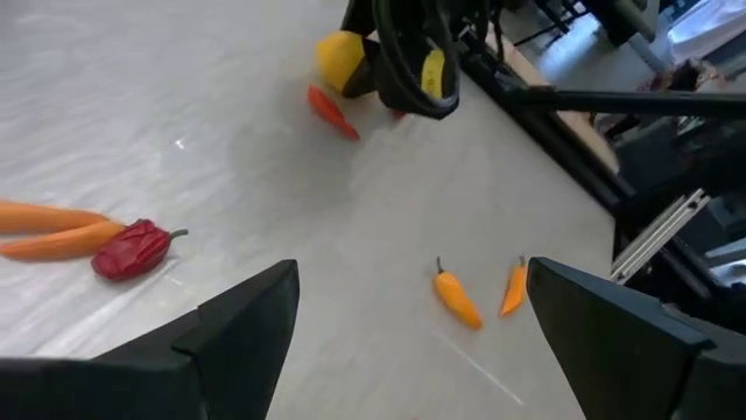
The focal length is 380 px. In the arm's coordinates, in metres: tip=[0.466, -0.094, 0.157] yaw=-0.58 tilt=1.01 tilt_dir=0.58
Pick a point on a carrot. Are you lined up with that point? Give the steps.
Carrot: at (78, 243)
Spot straight below the gripper: (254, 361)
Gap right in the image ≈ -0.102 m
Gap up in the image ≈ 0.048 m
Image right, in the arm's axes = (cos(yaw), sin(yaw)) = (cos(-0.58), sin(-0.58)) = (0.836, -0.548)
Image up, in the arm's axes = (-sin(yaw), cos(yaw)) = (0.548, 0.836)
Move = gap right × image right + gap up × image up = -0.102 × (0.836, -0.548) + 0.048 × (0.548, 0.836) = (-0.059, 0.096) m
Goal = tip + move = (0.466, -0.094) + (-0.059, 0.096) = (0.407, 0.002) m
Distance to move = √((-0.059)² + 0.096²) = 0.113 m
Lined up (within 0.02 m)? 0.113 ≥ 0.02, so no
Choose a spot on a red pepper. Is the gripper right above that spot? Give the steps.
Red pepper: at (135, 250)
Spot straight below the gripper: (254, 361)
Gap right in the image ≈ -0.075 m
Gap up in the image ≈ 0.044 m
Image right, in the arm's axes = (cos(yaw), sin(yaw)) = (cos(-0.58), sin(-0.58)) = (0.836, -0.548)
Image up, in the arm's axes = (-sin(yaw), cos(yaw)) = (0.548, 0.836)
Move = gap right × image right + gap up × image up = -0.075 × (0.836, -0.548) + 0.044 × (0.548, 0.836) = (-0.039, 0.078) m
Goal = tip + move = (0.466, -0.094) + (-0.039, 0.078) = (0.427, -0.016) m
Distance to move = √((-0.039)² + 0.078²) = 0.087 m
Lined up (within 0.02 m)? 0.087 ≥ 0.02, so no
